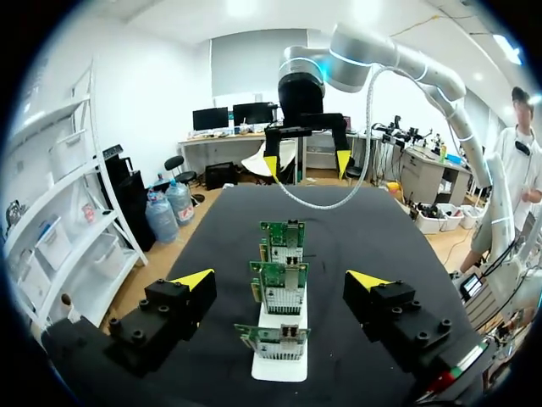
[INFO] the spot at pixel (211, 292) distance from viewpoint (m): 0.092
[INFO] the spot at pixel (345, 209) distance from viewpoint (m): 0.552
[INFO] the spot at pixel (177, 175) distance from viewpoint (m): 2.060
